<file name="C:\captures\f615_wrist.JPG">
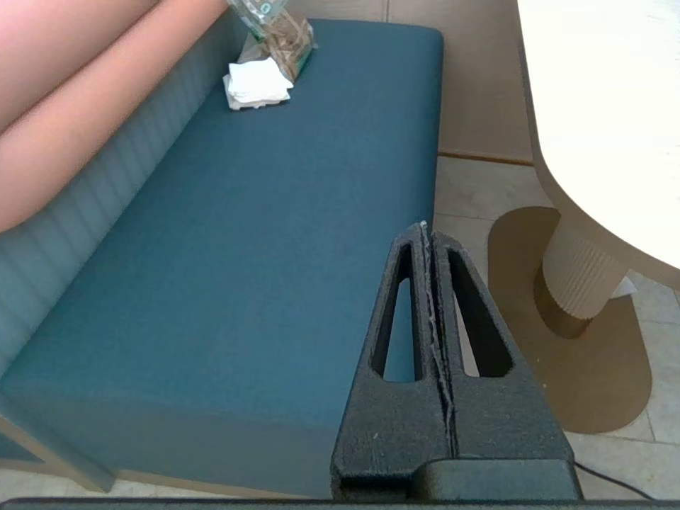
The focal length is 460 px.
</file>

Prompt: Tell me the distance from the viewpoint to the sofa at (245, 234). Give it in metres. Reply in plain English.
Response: The camera sees the sofa at (245, 234) at a depth of 0.754 meters.

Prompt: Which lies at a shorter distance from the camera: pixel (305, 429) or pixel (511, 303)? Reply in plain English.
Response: For pixel (305, 429) versus pixel (511, 303), closer to the camera is pixel (305, 429).

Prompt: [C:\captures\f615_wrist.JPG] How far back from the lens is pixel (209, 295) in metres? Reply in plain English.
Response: Measured from the camera, pixel (209, 295) is 0.675 meters away.

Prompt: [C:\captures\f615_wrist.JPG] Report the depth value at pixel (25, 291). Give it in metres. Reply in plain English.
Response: Along the camera's viewing axis, pixel (25, 291) is 0.615 meters out.

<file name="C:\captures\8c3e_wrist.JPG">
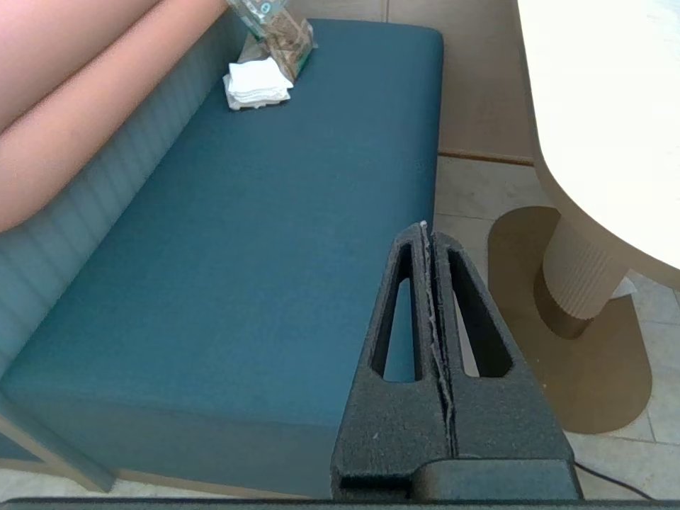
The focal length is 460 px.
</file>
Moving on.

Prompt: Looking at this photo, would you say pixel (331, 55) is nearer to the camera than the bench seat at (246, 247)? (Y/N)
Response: N

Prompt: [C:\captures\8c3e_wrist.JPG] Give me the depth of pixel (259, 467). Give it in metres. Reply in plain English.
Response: From where the picture was taken, pixel (259, 467) is about 0.701 meters away.

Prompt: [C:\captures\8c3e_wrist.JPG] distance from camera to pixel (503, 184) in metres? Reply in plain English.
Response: Pixel (503, 184) lies at roughly 1.559 meters from the camera.

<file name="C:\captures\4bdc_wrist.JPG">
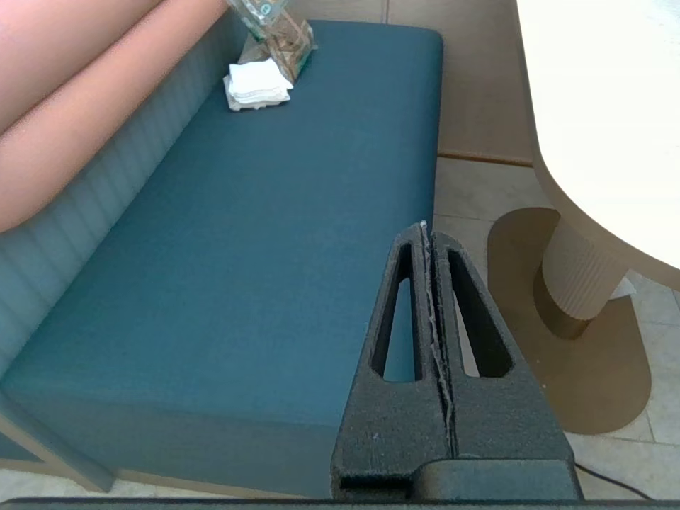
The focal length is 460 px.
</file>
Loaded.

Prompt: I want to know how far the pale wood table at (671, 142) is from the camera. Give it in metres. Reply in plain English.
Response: The range from the camera to the pale wood table at (671, 142) is 0.420 meters.

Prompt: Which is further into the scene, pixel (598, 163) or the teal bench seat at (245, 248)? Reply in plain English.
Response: From the camera's viewpoint, the farther of pixel (598, 163) and the teal bench seat at (245, 248) is the teal bench seat at (245, 248).

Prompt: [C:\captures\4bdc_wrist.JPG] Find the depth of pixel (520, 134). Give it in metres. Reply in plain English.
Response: Along the camera's viewing axis, pixel (520, 134) is 1.565 meters out.

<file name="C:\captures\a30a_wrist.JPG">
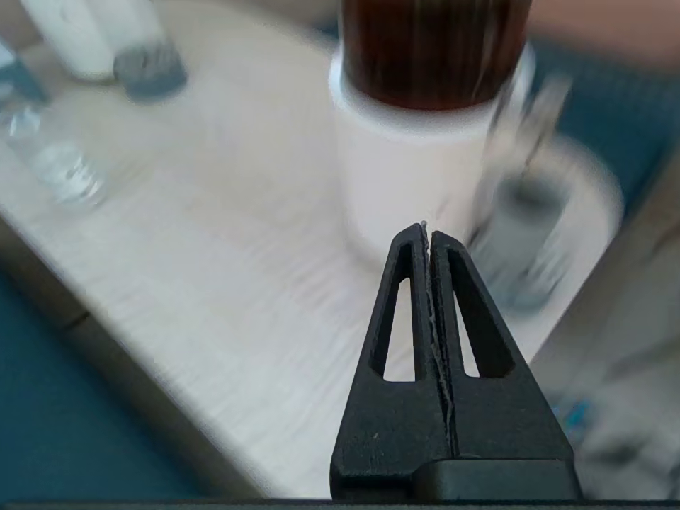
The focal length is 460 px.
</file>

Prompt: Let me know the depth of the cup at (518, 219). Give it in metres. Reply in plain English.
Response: From the lens, the cup at (518, 219) is about 0.489 meters away.

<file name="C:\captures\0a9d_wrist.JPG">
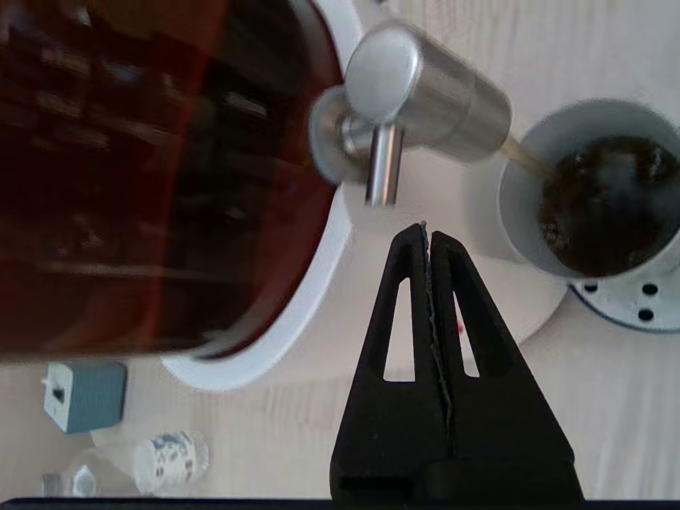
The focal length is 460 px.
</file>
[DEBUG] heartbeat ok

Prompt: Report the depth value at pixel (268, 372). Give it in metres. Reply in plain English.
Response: Pixel (268, 372) sits 0.193 meters from the camera.

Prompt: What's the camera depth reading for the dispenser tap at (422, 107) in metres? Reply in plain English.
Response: From where the picture was taken, the dispenser tap at (422, 107) is about 0.128 meters away.

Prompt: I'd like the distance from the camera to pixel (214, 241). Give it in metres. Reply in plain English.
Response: Along the camera's viewing axis, pixel (214, 241) is 0.173 meters out.

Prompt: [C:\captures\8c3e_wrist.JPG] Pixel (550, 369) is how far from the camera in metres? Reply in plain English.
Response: Relative to the camera, pixel (550, 369) sits at a depth of 1.022 meters.

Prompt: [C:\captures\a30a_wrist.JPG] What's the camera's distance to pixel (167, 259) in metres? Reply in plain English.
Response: Looking through the camera, pixel (167, 259) is about 0.712 meters away.

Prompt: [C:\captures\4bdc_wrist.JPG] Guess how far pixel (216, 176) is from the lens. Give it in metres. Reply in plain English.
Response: The estimated depth of pixel (216, 176) from the camera is 0.856 meters.

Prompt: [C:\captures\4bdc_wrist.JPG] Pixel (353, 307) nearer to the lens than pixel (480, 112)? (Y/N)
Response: Y

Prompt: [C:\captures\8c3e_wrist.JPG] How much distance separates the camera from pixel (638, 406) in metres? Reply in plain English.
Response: Measured from the camera, pixel (638, 406) is 0.967 meters away.

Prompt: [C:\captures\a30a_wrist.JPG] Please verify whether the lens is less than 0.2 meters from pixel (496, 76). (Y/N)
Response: N

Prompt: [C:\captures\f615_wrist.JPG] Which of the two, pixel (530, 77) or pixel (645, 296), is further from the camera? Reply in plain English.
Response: Looking at pixel (530, 77) and pixel (645, 296), the one further back is pixel (645, 296).

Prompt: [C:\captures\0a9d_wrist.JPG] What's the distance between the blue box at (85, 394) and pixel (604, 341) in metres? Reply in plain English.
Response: The distance separating the blue box at (85, 394) and pixel (604, 341) is roughly 0.862 meters.

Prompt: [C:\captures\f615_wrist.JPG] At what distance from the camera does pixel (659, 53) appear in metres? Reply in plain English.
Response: The distance between the lens and pixel (659, 53) is 0.549 meters.

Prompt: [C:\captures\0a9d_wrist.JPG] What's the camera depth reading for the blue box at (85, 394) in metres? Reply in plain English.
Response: The distance from the camera to the blue box at (85, 394) is 0.857 meters.

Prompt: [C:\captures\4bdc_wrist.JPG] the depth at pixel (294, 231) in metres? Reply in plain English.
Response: The distance between the lens and pixel (294, 231) is 0.756 meters.

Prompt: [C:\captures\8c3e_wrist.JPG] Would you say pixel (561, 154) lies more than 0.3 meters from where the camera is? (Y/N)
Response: Y

